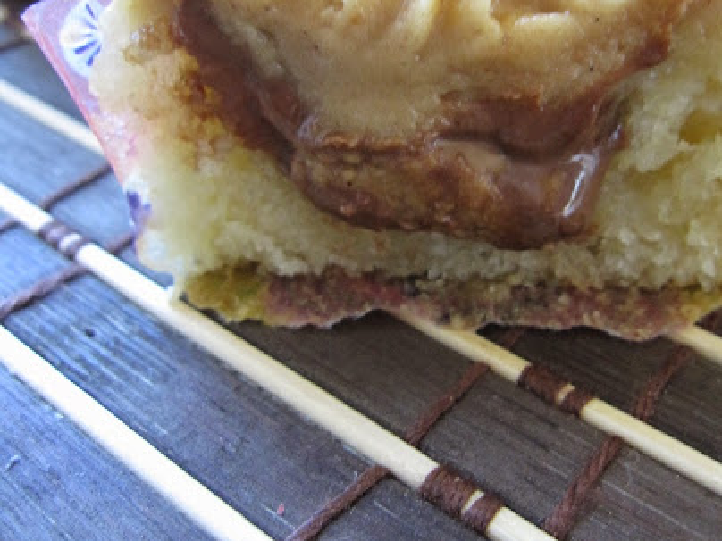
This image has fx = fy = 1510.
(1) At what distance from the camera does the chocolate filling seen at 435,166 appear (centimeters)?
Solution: 14
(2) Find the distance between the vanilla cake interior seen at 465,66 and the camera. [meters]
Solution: 0.13
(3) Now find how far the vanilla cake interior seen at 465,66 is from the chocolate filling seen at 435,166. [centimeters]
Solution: 1
